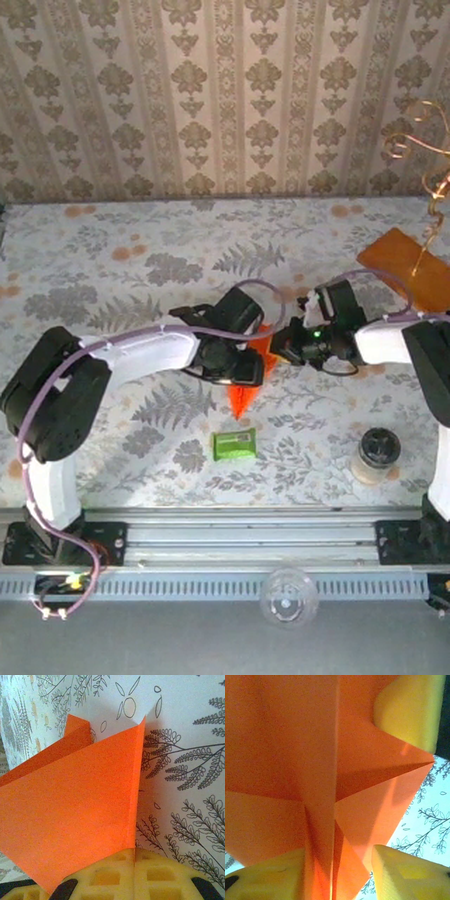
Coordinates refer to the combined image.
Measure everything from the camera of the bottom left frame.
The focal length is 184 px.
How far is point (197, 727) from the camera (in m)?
0.06
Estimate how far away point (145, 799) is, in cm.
9.3
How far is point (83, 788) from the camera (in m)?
0.09
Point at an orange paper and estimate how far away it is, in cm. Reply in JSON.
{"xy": [74, 815], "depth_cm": 8.8}
